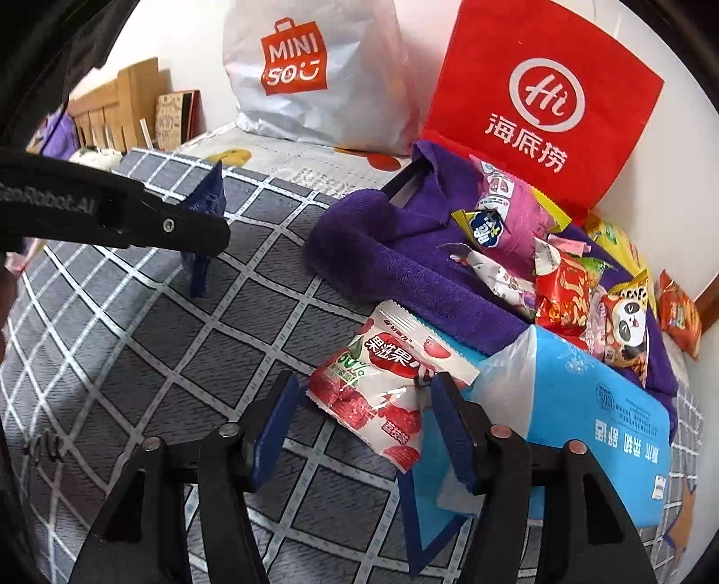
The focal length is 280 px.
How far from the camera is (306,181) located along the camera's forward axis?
0.770 ft

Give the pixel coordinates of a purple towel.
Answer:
[405,252]

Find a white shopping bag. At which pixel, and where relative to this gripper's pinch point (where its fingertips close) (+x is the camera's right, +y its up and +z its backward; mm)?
(315,72), offset (-53, 283, -83)

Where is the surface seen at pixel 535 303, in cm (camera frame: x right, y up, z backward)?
(10.2, 0.2, -14.3)

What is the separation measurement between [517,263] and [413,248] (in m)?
0.079

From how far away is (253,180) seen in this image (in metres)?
0.204

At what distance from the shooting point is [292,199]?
0.661 feet

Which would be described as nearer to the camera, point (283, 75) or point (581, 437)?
point (581, 437)

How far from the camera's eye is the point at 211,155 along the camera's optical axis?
245 millimetres

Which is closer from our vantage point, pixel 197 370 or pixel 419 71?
pixel 197 370

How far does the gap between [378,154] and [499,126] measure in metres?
0.150

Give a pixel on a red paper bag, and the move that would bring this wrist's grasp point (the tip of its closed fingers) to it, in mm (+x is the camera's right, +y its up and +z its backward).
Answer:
(539, 103), offset (178, 243, -54)

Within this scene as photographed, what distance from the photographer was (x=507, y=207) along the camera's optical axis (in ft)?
0.539

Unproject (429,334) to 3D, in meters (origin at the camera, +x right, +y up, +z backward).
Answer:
(0.035, -0.016, -0.148)

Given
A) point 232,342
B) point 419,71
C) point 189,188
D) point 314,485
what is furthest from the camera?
point 419,71

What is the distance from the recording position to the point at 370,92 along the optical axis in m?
0.232

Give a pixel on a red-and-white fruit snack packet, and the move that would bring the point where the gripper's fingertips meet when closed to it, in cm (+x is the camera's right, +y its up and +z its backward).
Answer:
(387, 382), offset (0.8, 0.4, 1.4)

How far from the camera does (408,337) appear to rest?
147mm

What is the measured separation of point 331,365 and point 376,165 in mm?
242

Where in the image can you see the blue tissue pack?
[593,418]

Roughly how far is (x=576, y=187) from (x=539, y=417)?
28.1 centimetres

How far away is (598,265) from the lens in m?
0.147
